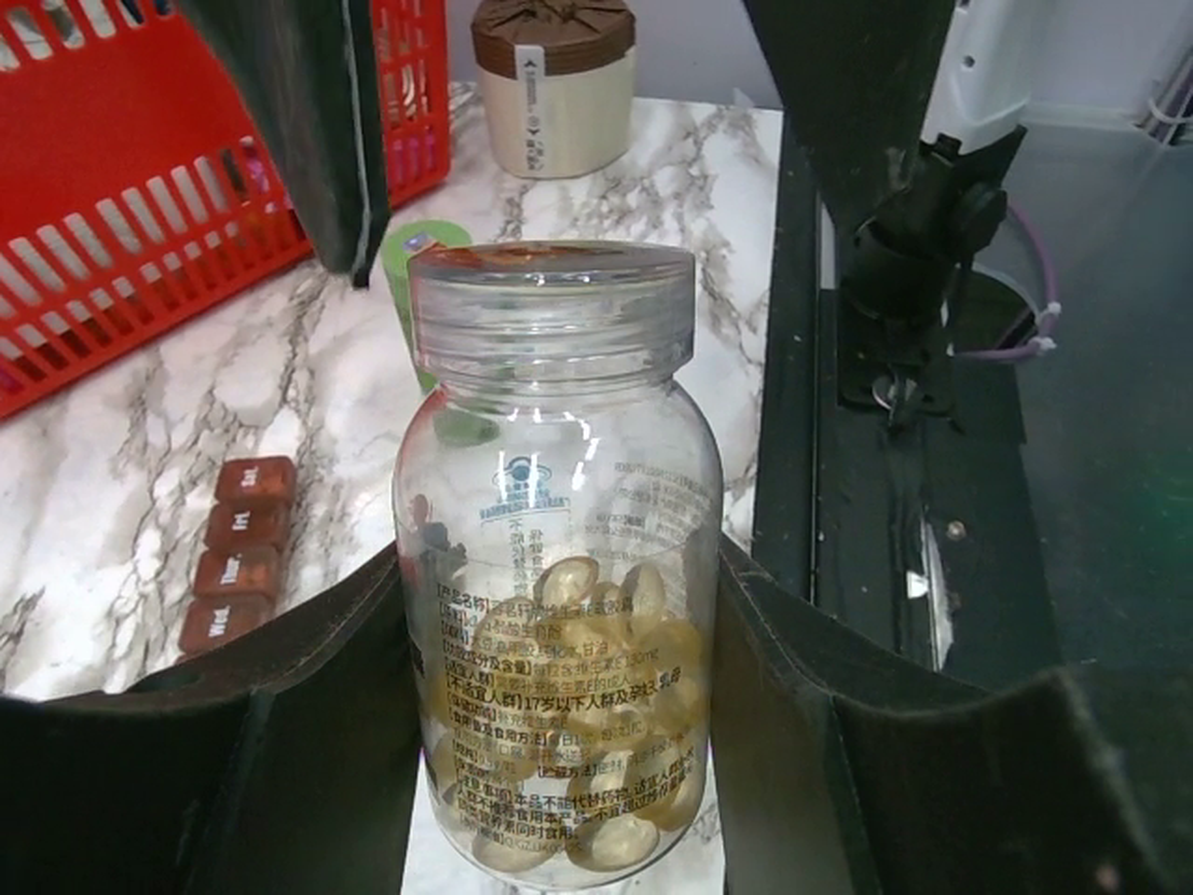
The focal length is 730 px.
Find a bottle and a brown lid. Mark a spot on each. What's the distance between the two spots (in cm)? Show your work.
Bottle: pixel (556, 560), depth ≈ 9.3 cm
Brown lid: pixel (582, 41), depth ≈ 52.2 cm
Offset across the image ≈ 31.1 cm
Depth offset = 52.2 − 9.3 = 42.9 cm
Total distance = √(offset across the image² + depth offset²) = √(31.1² + 42.9²) = 53.0 cm
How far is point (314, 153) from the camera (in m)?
0.075
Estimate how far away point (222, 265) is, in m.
0.499
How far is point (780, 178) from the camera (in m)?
0.607
